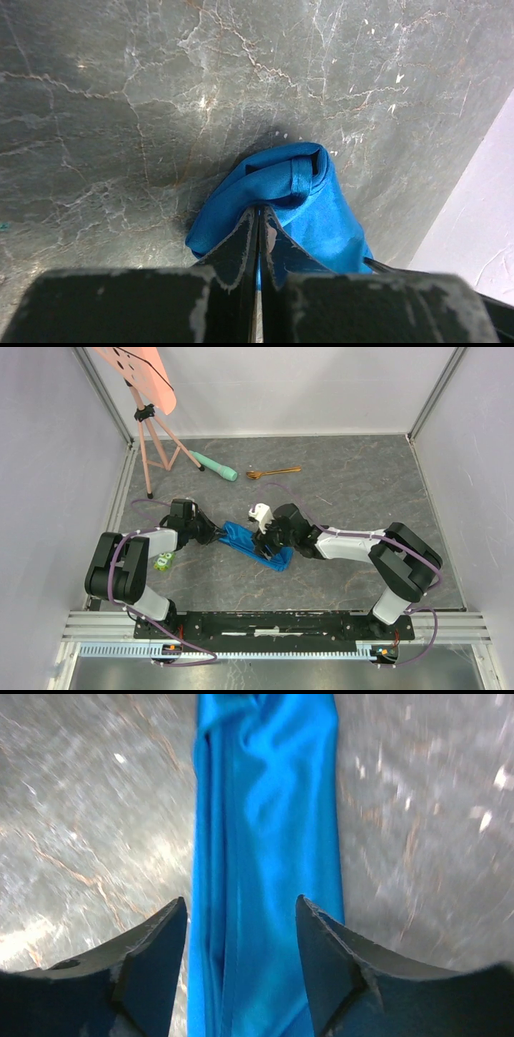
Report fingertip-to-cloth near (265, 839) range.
approx. 49 millimeters
